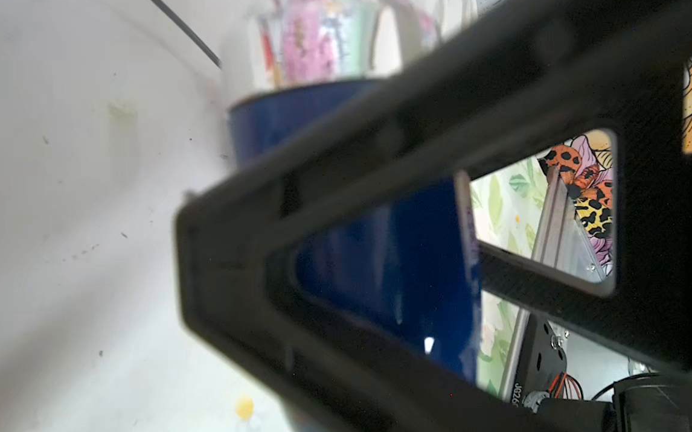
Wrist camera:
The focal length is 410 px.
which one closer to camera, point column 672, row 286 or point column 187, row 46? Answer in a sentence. Between point column 187, row 46 and point column 672, row 286, the nearer to the camera turns out to be point column 672, row 286.
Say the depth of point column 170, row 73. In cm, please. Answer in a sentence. The depth of point column 170, row 73 is 18.0 cm.
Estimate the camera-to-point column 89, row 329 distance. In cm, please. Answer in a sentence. Along the camera's viewing axis, point column 89, row 329 is 14.7 cm out.
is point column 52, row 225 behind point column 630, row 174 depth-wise yes
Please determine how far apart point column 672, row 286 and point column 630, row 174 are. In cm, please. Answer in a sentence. The distance from point column 672, row 286 to point column 630, row 174 is 2.2 cm.
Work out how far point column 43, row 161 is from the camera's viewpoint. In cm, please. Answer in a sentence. In camera coordinates, point column 43, row 161 has a depth of 14.7 cm.
